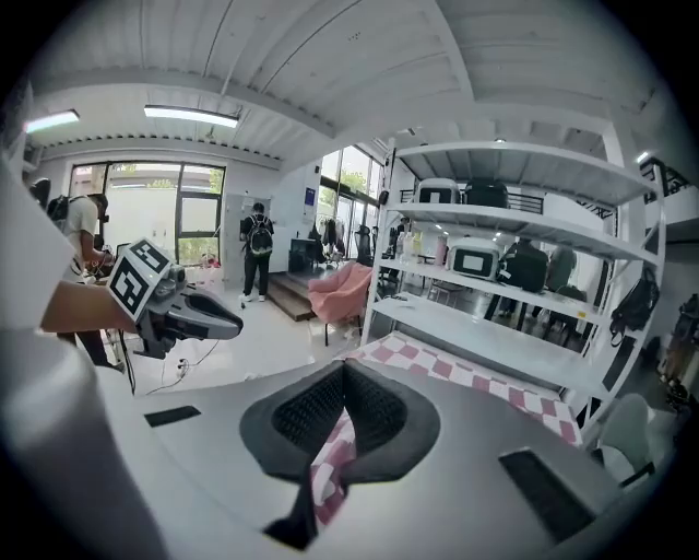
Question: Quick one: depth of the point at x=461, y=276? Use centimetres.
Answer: 89.3 centimetres

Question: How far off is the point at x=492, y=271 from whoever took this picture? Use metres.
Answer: 0.810 metres

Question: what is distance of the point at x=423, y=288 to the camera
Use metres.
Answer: 3.452 metres

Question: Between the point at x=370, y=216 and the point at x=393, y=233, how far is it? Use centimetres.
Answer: 255.2 centimetres

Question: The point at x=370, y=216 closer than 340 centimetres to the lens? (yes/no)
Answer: no

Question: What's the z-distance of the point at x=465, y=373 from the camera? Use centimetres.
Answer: 46.1 centimetres

